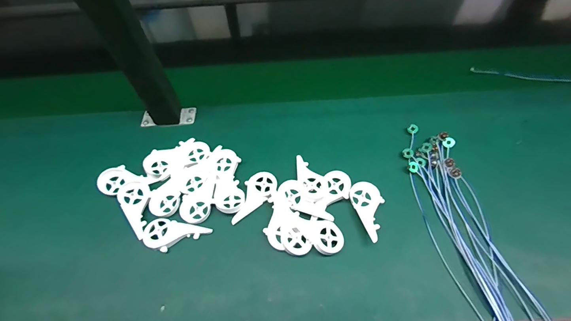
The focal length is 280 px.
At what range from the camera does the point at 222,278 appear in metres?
0.373

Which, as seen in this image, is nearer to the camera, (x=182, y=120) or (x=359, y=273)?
(x=359, y=273)

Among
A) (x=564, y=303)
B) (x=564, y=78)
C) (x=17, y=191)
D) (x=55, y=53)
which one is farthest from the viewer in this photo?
(x=55, y=53)

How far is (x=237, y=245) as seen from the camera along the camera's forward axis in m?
0.394

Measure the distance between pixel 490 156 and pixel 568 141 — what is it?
121 millimetres

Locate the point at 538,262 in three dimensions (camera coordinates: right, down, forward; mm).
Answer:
(352, 142, 384)

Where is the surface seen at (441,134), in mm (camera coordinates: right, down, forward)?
(273, -45, 483)

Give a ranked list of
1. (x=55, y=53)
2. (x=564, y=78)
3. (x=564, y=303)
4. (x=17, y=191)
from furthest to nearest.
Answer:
(x=55, y=53)
(x=564, y=78)
(x=17, y=191)
(x=564, y=303)

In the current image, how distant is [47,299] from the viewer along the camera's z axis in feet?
1.203

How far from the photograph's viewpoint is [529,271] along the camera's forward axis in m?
0.373

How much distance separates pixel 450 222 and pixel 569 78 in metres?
0.453

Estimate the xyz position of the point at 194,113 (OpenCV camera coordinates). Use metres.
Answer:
(-0.177, -0.092, 0.539)

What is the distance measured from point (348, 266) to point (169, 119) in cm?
40.7

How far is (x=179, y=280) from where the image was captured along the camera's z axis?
14.74 inches

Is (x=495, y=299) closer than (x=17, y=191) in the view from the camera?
Yes

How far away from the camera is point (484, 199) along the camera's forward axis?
439 mm

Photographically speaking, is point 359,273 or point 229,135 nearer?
point 359,273

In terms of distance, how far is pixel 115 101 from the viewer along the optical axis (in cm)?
83.4

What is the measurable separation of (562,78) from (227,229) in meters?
0.715

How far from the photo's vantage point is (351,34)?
1.505m

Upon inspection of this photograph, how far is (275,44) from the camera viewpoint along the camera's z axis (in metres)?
1.423

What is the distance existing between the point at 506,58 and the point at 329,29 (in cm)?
101.3

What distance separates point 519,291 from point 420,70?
418 mm
